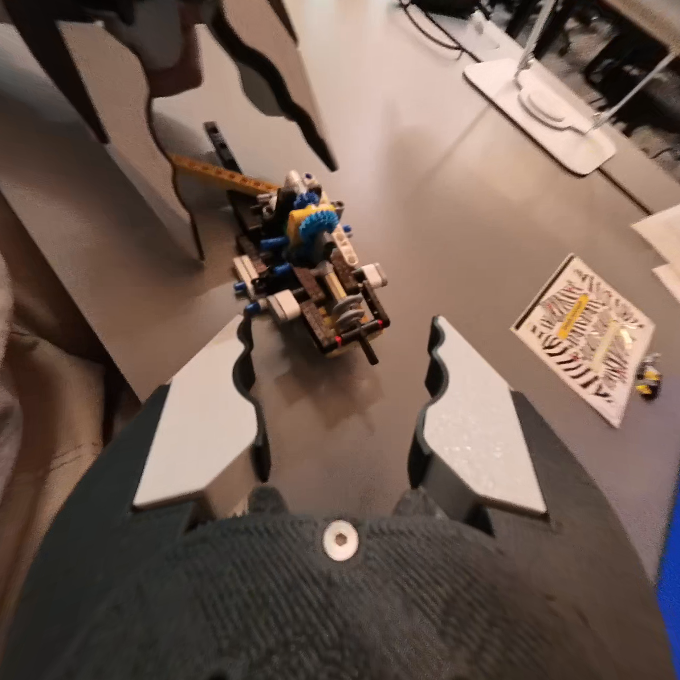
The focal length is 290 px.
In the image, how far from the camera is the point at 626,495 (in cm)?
19.9

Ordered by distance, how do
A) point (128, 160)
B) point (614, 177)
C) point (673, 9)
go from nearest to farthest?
point (128, 160)
point (673, 9)
point (614, 177)

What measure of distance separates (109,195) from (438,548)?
24.8 centimetres

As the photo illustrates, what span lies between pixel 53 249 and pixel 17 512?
0.435 ft

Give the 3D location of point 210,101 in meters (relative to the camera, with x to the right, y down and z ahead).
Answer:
(-0.108, -0.201, 0.246)

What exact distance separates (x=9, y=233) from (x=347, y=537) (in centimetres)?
27.1

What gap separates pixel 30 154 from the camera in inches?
7.22

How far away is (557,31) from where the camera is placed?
4.571 ft

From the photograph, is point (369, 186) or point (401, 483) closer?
point (401, 483)

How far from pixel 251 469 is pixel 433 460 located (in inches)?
1.70

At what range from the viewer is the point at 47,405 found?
0.162 m

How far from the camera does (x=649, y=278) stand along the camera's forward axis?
32.0 centimetres

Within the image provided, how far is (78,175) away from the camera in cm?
18.7

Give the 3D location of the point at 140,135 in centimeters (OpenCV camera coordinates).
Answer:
(-9.4, -9.7, 13.9)

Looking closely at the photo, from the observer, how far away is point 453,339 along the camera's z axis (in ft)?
0.359

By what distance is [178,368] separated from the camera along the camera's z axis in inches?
6.21

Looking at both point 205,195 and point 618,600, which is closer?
point 618,600

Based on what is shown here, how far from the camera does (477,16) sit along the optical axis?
0.519 meters

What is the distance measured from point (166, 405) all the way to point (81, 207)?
0.579 feet

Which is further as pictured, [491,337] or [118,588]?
[491,337]

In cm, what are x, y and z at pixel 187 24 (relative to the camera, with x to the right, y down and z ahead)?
(-8.5, -17.7, 16.4)

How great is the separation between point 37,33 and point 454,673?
0.729ft

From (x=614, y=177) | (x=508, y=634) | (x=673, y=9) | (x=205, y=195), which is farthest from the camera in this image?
(x=614, y=177)
